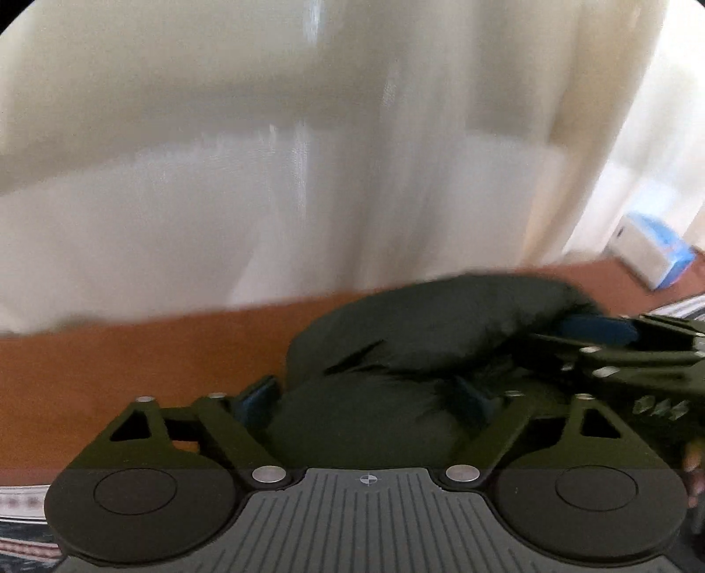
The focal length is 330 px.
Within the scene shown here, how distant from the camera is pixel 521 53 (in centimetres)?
13.7

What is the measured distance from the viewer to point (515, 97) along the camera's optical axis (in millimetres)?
163

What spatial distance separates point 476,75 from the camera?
14.7cm

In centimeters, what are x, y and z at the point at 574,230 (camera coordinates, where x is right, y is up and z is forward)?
(22.3, 8.0, 29.1)

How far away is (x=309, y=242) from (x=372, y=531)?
0.607 ft

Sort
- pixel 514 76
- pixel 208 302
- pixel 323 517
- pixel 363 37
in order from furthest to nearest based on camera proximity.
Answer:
pixel 208 302
pixel 514 76
pixel 363 37
pixel 323 517

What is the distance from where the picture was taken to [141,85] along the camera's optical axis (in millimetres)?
102

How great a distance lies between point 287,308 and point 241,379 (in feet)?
0.179

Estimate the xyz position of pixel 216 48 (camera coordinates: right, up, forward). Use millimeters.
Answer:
(-67, 117, 103)

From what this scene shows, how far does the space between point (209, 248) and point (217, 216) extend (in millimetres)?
24

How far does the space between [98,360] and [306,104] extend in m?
0.182

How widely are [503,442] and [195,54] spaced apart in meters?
0.186

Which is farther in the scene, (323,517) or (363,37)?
(363,37)

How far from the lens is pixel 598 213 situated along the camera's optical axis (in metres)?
0.283

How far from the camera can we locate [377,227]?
0.710ft

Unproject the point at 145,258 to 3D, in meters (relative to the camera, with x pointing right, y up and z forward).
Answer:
(-0.140, 0.030, 0.175)

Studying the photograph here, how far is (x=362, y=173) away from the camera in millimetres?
184

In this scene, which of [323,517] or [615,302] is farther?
[615,302]

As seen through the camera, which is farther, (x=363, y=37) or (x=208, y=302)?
(x=208, y=302)

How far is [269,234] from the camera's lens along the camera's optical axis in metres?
0.196

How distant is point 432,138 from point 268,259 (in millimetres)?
129

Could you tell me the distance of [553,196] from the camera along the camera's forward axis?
0.239 meters

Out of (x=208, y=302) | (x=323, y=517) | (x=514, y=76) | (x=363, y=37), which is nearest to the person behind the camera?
(x=323, y=517)
